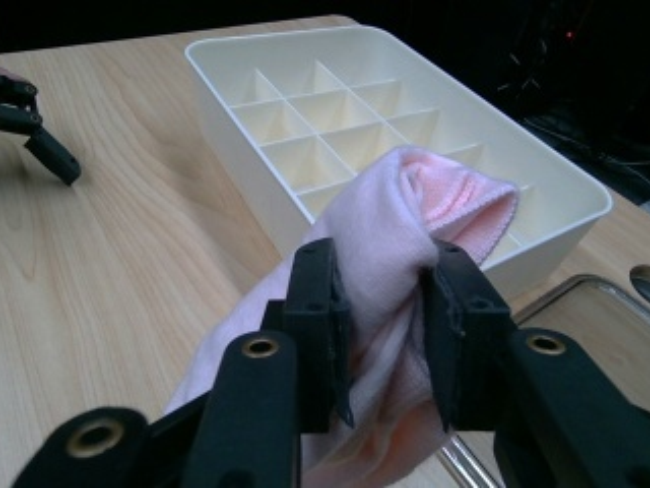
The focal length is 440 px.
The nearer to the camera, of the point at x=376, y=320 and the point at x=7, y=123, is the point at x=376, y=320.
The nearer to the camera, of the point at x=342, y=51 and the point at x=632, y=159, is the point at x=342, y=51.
The nearer to the camera, of the point at x=606, y=281 and the point at x=411, y=129, is the point at x=606, y=281.
The z-distance from the camera to the point at x=131, y=224 is 0.322 m.
The vector from the point at x=606, y=281 to the point at x=411, y=129 has a length of 0.198 m.
